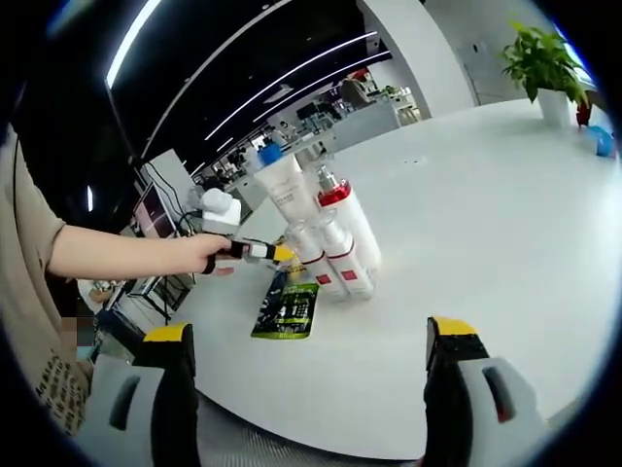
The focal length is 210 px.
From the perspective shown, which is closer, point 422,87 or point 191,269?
point 191,269

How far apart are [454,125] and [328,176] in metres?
0.722

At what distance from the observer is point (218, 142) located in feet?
15.218

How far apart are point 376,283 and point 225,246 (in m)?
0.242

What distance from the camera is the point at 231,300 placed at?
402 millimetres

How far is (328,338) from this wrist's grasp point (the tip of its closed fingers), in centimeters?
11.6

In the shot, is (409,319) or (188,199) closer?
(409,319)

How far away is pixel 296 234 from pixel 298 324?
0.130 m

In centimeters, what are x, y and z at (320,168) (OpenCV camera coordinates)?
(1.2, -7.0, 21.8)

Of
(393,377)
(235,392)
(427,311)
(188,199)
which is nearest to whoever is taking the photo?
(393,377)

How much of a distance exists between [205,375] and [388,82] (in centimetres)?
574.6

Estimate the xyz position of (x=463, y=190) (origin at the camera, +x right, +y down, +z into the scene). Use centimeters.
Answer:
(27.7, -7.7, 28.8)

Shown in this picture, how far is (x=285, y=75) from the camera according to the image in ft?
11.317

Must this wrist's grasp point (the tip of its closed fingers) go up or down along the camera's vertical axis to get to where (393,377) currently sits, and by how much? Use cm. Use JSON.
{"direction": "down", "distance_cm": 7.8}

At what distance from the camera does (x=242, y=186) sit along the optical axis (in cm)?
297.6

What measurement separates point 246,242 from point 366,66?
560.3cm

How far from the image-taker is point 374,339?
0.189 metres

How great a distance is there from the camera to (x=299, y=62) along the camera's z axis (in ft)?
10.434

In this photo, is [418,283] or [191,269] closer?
[418,283]

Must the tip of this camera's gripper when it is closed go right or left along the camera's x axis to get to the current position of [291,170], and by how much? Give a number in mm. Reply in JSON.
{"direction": "left", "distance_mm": 33}

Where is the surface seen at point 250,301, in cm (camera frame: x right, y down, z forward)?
(-11.3, 13.1, 36.5)

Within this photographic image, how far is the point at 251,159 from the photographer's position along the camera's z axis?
2889 millimetres

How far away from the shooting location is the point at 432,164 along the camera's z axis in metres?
0.416

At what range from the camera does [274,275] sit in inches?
15.35

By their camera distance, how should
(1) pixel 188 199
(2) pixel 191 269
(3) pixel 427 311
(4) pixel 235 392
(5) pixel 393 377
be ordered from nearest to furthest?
(5) pixel 393 377, (3) pixel 427 311, (4) pixel 235 392, (2) pixel 191 269, (1) pixel 188 199

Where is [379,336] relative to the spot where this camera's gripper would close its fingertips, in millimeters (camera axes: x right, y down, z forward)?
(63, 54, 61)

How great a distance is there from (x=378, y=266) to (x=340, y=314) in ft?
0.279
